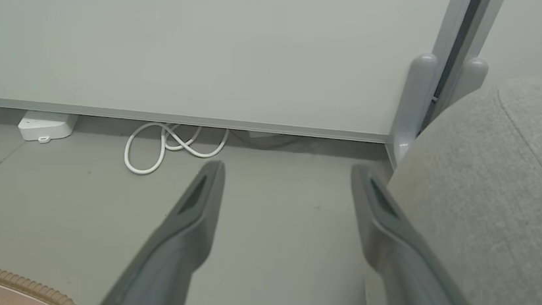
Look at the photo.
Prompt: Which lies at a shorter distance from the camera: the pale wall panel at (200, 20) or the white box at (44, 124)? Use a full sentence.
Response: Of the pale wall panel at (200, 20) and the white box at (44, 124), the camera is closer to the pale wall panel.

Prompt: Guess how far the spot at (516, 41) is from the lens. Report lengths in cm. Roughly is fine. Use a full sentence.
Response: Measured from the camera, the spot at (516, 41) is 46 cm away.

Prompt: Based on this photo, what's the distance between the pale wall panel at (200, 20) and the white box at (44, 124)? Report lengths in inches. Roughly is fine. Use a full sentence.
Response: A straight line from the pale wall panel at (200, 20) to the white box at (44, 124) would be 16 in long.

